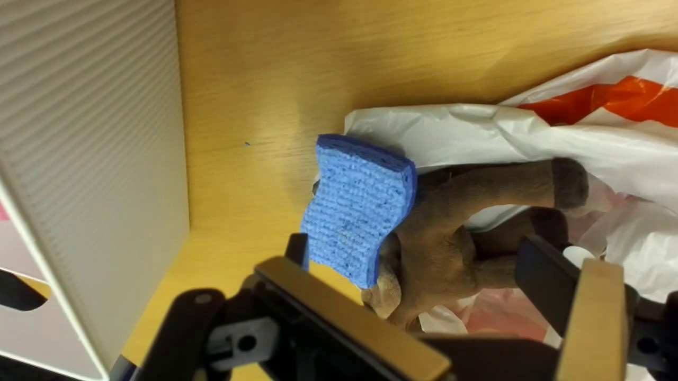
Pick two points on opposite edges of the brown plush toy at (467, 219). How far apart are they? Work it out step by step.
True size ≈ 8.9 cm
Opposite edges: (449, 168), (493, 288)
Apparent size = √((493 - 449)² + (288 - 168)²) = 128 px
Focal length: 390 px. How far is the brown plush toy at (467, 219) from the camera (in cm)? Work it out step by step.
Distance from the camera = focal length · true size / apparent size = 390 · 8.9 / 128 = 27.1 cm
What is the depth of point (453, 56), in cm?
23.4
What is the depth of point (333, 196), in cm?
26.8
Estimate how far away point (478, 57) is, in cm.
23.2
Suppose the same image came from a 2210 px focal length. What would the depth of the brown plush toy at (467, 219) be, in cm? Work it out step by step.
Distance from the camera = focal length · true size / apparent size = 2210 · 8.9 / 128 = 153.7 cm
